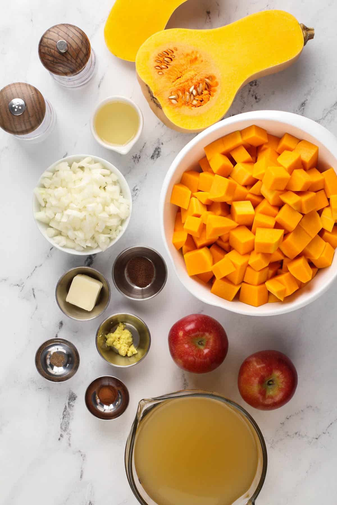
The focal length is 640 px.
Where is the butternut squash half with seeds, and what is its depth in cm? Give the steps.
Location: (214, 65)
Edge pixels: (145, 95), (311, 29)
Size in the image = sqrt((311 - 145)**2 + (95 - 29)**2) = 179 px
Actual size ~ 21.4 cm
Depth = focal length * actual size / size in the image = 640 * 21.4 / 179 = 76.5 cm
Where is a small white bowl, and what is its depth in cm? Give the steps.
Location: (123, 189)
Edge pixels: (56, 247), (110, 163)
Size in the image = sqrt((110 - 56)**2 + (247 - 163)**2) = 100 px
Actual size ~ 12.5 cm
Depth = focal length * actual size / size in the image = 640 * 12.5 / 100 = 80.0 cm
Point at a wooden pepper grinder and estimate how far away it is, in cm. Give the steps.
Location: (67, 55)
Edge pixels: (51, 27), (84, 84)
Size in the image = sqrt((84 - 51)**2 + (84 - 27)**2) = 66 px
Actual size ~ 7.8 cm
Depth = focal length * actual size / size in the image = 640 * 7.8 / 66 = 75.6 cm
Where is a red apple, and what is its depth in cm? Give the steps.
Location: (198, 343)
Edge pixels: (172, 326), (223, 360)
Size in the image = sqrt((223 - 172)**2 + (360 - 326)**2) = 61 px
Actual size ~ 7.6 cm
Depth = focal length * actual size / size in the image = 640 * 7.6 / 61 = 79.7 cm
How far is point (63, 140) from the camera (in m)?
0.836
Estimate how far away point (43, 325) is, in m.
0.845
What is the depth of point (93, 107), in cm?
83.3
